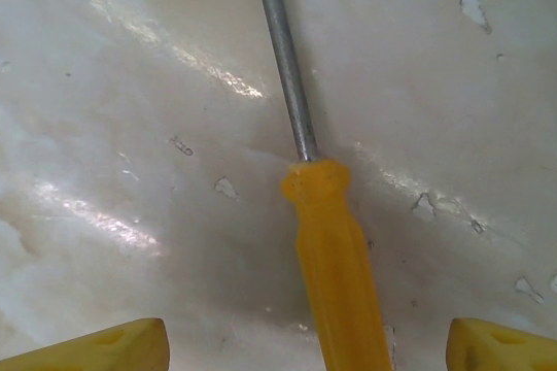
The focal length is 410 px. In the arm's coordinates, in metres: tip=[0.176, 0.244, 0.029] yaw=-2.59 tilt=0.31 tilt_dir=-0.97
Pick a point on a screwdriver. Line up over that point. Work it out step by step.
Screwdriver: pixel (332, 247)
Going straight down, the gripper lands at: (308, 317)
Gap right in the image ≈ 0.006 m
Gap up in the image ≈ 0.019 m
Image right, in the arm's axes = (cos(yaw), sin(yaw)) = (cos(-2.59), sin(-2.59)) = (-0.852, -0.524)
Image up, in the arm's axes = (-sin(yaw), cos(yaw)) = (0.524, -0.852)
Move = gap right × image right + gap up × image up = 0.006 × (-0.852, -0.524) + 0.019 × (0.524, -0.852) = (0.005, -0.019) m
Target = tip + move = (0.176, 0.244) + (0.005, -0.019) = (0.181, 0.225) m
Length of the move = √(0.005² + (-0.019)²) = 0.01965 m
Lined up before the move (within 0.02 m)? 0.01965 < 0.02, so yes
